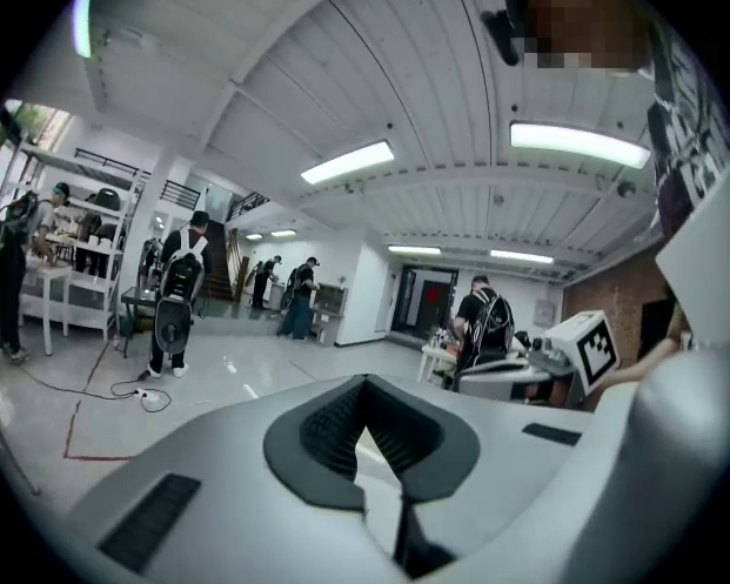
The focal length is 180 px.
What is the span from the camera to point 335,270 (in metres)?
4.107

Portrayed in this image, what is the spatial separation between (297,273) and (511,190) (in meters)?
3.913

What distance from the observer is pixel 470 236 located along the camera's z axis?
11.012ft

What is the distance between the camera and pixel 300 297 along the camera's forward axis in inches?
137.22

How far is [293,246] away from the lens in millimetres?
4931

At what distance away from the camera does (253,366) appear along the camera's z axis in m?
2.055

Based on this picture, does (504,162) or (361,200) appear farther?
(361,200)

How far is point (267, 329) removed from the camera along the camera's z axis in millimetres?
3376

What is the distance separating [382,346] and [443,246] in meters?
3.033

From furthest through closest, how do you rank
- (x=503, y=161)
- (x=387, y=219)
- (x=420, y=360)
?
(x=420, y=360) > (x=387, y=219) > (x=503, y=161)

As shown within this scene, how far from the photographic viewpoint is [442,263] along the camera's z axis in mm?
4870

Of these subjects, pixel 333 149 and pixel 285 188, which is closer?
pixel 333 149

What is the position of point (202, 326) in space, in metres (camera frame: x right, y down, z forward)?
(-2.744, 0.587, 2.333)

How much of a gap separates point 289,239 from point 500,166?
5.275m

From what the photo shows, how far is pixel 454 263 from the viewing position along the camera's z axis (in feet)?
15.496

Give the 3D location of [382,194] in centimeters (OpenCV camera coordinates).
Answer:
(29.7, -163.7, 272.0)

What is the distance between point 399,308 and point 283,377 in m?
4.360

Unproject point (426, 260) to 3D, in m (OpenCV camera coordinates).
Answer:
(1.838, -0.955, 5.097)

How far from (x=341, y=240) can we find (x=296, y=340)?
2.536 m

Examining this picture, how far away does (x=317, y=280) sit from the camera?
14.166 ft

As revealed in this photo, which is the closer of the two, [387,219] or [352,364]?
[352,364]

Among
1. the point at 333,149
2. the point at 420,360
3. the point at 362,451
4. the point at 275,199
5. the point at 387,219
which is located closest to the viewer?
the point at 362,451

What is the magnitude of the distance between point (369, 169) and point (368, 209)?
1152 mm
